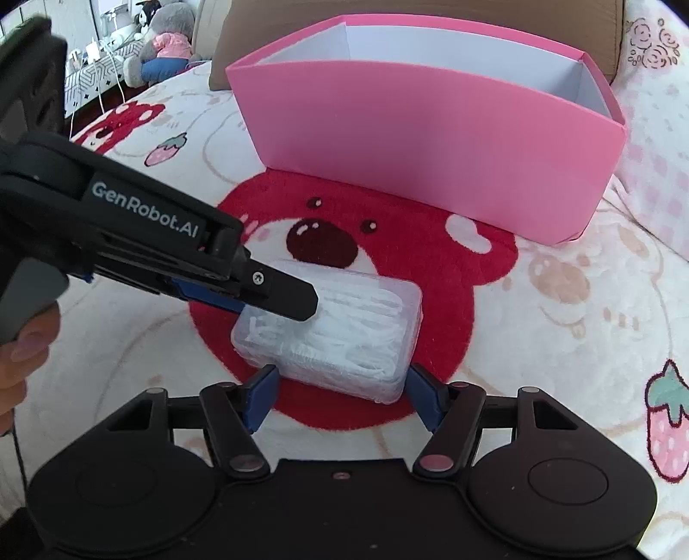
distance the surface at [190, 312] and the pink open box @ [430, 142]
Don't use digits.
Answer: seven inches
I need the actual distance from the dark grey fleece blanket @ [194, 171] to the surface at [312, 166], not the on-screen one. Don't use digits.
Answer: not in frame
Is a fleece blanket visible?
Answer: yes
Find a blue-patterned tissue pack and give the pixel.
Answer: no blue-patterned tissue pack in view
